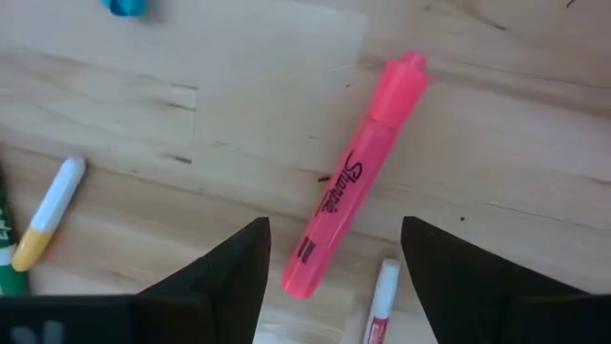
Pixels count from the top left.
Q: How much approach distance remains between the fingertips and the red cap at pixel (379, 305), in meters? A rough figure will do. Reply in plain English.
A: In the gripper's forward direction, the gap from the tips to the red cap at pixel (379, 305) measures 0.03 m.
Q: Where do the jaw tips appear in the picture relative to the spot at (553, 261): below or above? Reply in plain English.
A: The jaw tips appear above the spot at (553, 261) in the picture.
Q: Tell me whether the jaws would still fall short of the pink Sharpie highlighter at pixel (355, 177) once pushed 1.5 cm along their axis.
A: yes
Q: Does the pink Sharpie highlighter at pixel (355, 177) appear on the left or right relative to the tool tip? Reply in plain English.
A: Relative to the gripper, the pink Sharpie highlighter at pixel (355, 177) is on the right.
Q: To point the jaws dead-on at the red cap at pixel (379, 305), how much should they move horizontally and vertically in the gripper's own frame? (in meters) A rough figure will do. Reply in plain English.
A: Aligning the claw with the red cap at pixel (379, 305) in the gripper's frame takes 0.03 m to the right and 0.06 m down.
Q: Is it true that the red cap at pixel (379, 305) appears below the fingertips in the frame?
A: Yes.
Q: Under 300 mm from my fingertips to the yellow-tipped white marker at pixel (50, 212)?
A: yes
